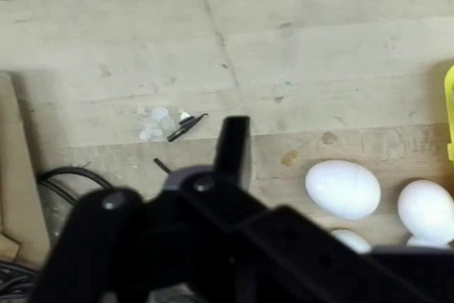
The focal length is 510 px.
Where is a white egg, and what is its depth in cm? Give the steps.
Position in the image: (341, 184)
Edge pixels: (305, 176), (379, 200)
Apparent size = √((379 - 305)² + (200 - 176)²) = 78 px
Actual size ≈ 6.2 cm
Depth = focal length · actual size / apparent size = 510 · 6.2 / 78 = 40.5 cm
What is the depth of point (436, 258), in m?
0.095
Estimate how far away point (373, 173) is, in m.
0.438
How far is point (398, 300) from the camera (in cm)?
7.4
